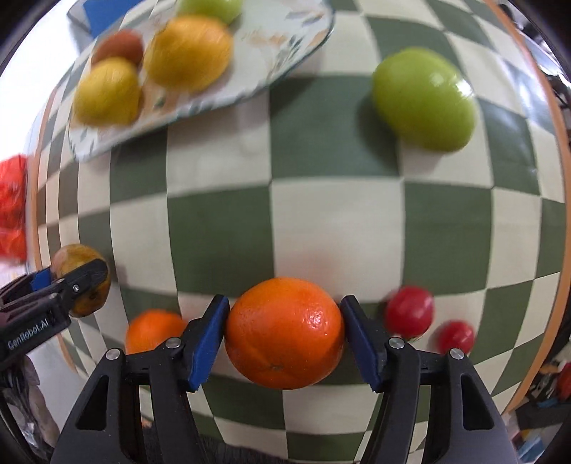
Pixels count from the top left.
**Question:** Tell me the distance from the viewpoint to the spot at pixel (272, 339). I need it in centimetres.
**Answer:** 8.1

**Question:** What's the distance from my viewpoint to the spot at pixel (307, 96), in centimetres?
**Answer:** 10.5

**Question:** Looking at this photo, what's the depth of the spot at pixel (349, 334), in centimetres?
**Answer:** 9.5

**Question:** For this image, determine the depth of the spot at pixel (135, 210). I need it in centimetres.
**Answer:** 13.7

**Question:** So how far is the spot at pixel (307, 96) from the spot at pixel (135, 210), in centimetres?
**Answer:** 14.2

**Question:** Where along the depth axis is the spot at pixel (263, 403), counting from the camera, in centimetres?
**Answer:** 14.1

